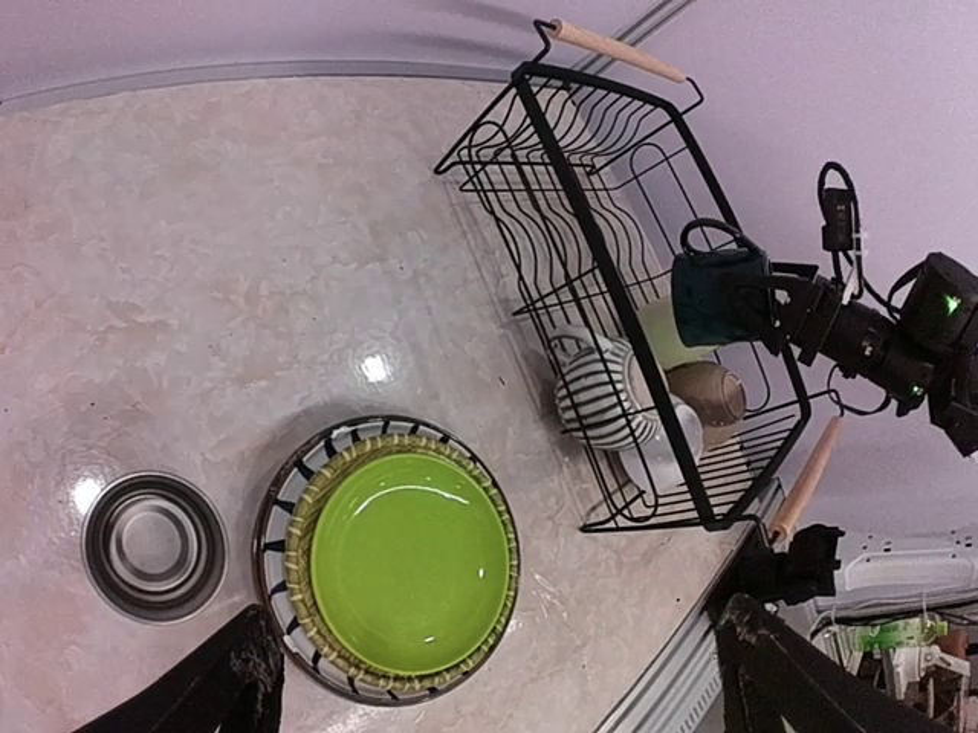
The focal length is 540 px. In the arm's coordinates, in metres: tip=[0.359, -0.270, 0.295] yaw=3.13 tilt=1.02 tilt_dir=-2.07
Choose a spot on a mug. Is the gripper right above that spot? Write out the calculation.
Mug: pixel (602, 388)
Spot straight below the gripper: (236, 587)
Error right in the image ≈ 0.260 m
Error up in the image ≈ 0.165 m
Image right, in the arm's axes = (cos(yaw), sin(yaw)) = (cos(3.13), sin(3.13)) = (-1.000, 0.012)
Image up, in the arm's axes = (-sin(yaw), cos(yaw)) = (-0.012, -1.000)
Move = error right × image right + error up × image up = 0.260 × (-1.000, 0.012) + 0.165 × (-0.012, -1.000) = (-0.262, -0.162) m
New position = tip + move = (0.359, -0.270) + (-0.262, -0.162) = (0.097, -0.432) m
Distance to move = √((-0.262)² + (-0.162)²) = 0.308 m
Lined up (within 0.02 m)? 0.308 ≥ 0.02, so no
